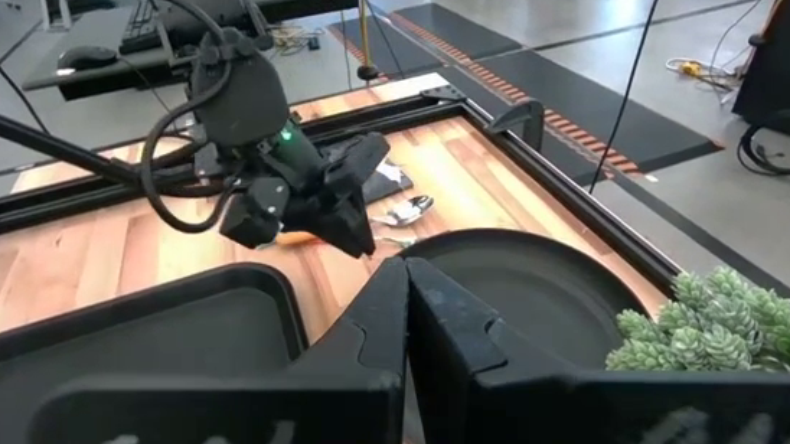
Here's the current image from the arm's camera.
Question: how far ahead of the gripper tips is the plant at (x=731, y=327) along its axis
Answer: 12.4 cm.

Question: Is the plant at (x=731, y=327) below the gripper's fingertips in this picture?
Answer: Yes.

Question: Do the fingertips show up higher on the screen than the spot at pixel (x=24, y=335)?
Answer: Yes.

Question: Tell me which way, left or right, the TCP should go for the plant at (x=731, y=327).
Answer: Right.

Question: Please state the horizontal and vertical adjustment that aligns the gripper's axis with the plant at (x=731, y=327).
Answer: Right: 19.8 cm / down: 10.7 cm.

